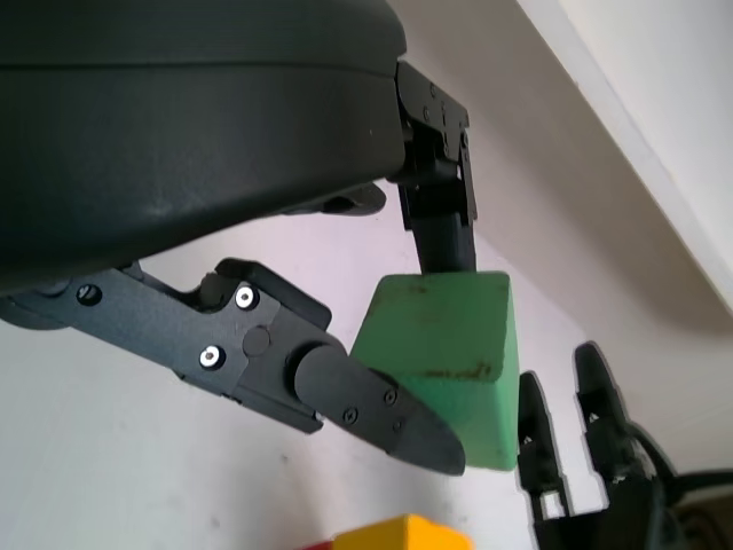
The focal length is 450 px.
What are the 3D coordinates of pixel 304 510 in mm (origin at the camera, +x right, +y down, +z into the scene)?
(-34, 133, 249)

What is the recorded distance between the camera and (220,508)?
0.223 metres

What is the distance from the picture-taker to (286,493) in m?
0.248

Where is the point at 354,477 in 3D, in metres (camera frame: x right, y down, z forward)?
(-0.007, 0.130, 0.282)

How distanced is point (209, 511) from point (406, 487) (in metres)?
0.141

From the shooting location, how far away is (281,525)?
237mm

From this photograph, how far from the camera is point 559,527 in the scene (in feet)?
0.794

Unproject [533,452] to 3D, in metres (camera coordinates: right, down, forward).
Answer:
(0.100, 0.108, 0.267)

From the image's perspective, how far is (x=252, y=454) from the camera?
0.247 m

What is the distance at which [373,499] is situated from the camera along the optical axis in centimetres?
28.5

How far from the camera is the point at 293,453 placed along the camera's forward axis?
0.860 ft

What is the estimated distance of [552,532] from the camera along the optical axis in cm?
24.2

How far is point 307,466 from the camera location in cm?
26.3
